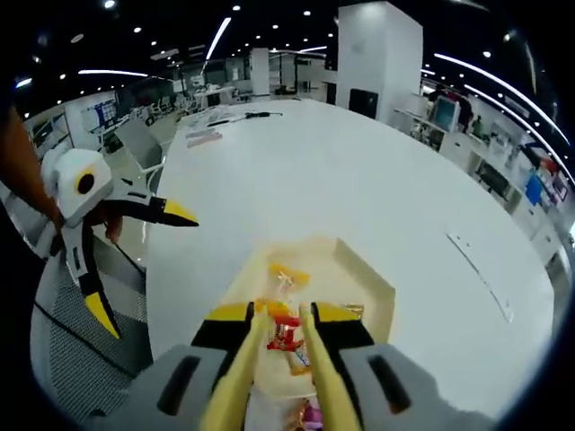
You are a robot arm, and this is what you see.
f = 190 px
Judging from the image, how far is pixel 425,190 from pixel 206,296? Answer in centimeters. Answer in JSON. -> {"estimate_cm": 57.7}
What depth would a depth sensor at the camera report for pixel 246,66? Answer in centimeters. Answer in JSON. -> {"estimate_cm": 448.6}
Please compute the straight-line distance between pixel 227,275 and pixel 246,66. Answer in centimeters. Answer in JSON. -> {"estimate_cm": 662.6}
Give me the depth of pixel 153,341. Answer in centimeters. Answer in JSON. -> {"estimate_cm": 17.1}
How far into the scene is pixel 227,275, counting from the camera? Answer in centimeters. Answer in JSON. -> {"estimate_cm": 25.9}
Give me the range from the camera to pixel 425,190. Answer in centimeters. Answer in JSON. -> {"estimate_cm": 42.2}
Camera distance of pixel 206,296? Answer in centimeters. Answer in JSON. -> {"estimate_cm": 23.2}
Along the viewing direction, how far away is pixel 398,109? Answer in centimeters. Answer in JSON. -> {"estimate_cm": 186.1}
